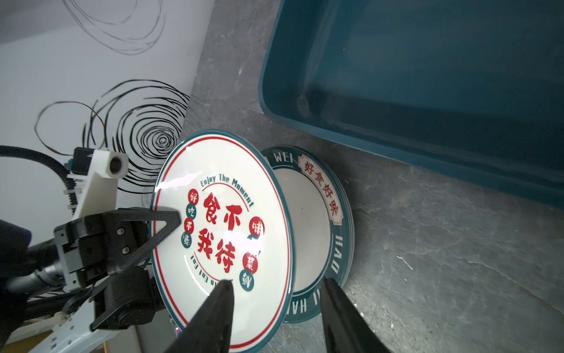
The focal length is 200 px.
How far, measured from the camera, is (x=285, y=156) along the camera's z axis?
0.855ft

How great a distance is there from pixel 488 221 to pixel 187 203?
0.923 ft

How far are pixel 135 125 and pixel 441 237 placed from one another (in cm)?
68.0

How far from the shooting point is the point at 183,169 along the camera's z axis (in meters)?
0.227

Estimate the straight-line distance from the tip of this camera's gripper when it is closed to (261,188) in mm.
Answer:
80

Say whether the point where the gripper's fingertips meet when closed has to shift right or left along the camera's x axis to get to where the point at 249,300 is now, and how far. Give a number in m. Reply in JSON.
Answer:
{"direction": "left", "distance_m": 0.021}

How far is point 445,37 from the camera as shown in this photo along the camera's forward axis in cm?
17.7

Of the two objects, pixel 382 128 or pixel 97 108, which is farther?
pixel 97 108

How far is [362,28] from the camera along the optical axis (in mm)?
227

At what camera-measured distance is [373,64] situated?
0.216 meters

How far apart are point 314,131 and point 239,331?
0.594ft

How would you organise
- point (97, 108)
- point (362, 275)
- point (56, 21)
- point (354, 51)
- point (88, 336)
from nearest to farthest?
point (362, 275)
point (354, 51)
point (88, 336)
point (56, 21)
point (97, 108)

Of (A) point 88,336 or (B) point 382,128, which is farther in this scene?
(A) point 88,336

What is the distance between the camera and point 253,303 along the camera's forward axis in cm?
17.0

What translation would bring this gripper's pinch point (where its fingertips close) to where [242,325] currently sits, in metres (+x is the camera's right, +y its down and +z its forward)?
(-0.027, 0.074, 0.080)

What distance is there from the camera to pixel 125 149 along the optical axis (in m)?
0.556

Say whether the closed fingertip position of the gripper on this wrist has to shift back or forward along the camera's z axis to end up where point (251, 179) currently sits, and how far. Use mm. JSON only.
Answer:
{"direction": "forward", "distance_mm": 78}

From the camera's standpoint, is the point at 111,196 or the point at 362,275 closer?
the point at 362,275

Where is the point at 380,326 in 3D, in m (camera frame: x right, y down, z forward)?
(0.105, 0.141, 0.195)

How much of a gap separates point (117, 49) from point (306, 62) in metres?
0.490

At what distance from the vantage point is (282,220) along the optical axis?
0.471 ft

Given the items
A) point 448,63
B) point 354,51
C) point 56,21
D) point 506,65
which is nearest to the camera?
point 506,65

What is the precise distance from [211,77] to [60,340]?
52.6 centimetres

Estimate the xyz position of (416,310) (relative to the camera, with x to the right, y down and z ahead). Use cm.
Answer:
(12.8, 11.4, 17.7)

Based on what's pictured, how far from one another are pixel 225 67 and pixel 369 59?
325 millimetres

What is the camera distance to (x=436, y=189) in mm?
177

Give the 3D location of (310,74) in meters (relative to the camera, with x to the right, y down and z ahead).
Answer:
(0.048, -0.127, 0.266)
